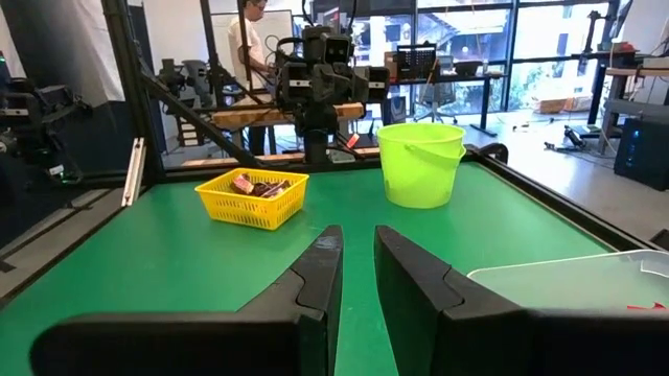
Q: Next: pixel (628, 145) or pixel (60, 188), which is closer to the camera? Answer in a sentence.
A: Out of pixel (628, 145) and pixel (60, 188), closest to the camera is pixel (60, 188).
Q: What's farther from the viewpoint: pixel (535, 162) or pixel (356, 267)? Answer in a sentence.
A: Of pixel (535, 162) and pixel (356, 267), the more distant from the viewpoint is pixel (535, 162).
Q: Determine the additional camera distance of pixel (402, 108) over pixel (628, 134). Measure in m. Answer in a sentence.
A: The additional distance from the camera to pixel (402, 108), beyond pixel (628, 134), is 0.78 m.
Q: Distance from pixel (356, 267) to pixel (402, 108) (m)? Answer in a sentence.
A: From pixel (402, 108) to pixel (356, 267) it is 2.90 m.
